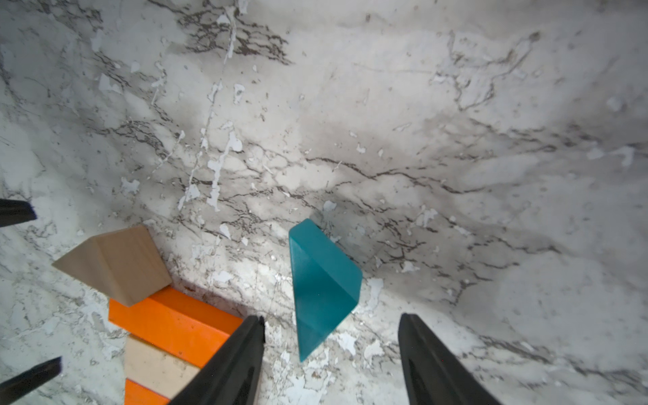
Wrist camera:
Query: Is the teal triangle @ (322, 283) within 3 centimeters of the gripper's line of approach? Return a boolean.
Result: true
